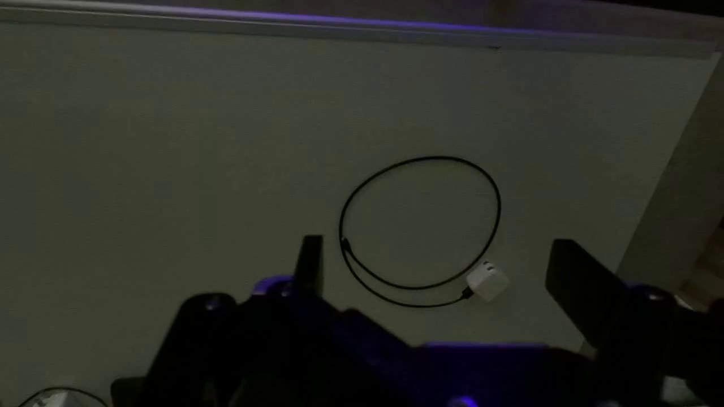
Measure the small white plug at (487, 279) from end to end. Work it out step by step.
True size ≈ 4.9 cm
Edge pixels: (473, 292), (499, 270)
Size in pixels = sqrt((499 - 473)^2 + (292 - 270)^2) = 34 px
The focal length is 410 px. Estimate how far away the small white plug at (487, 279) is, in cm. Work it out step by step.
Distance from the camera = focal length * true size / size in pixels = 410 * 4.9 / 34 = 59.1 cm
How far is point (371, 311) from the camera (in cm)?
60.6
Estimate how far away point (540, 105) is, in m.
0.49
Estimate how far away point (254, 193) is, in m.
0.48
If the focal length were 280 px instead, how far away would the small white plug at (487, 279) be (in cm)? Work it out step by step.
Distance from the camera = focal length * true size / size in pixels = 280 * 4.9 / 34 = 40.4 cm
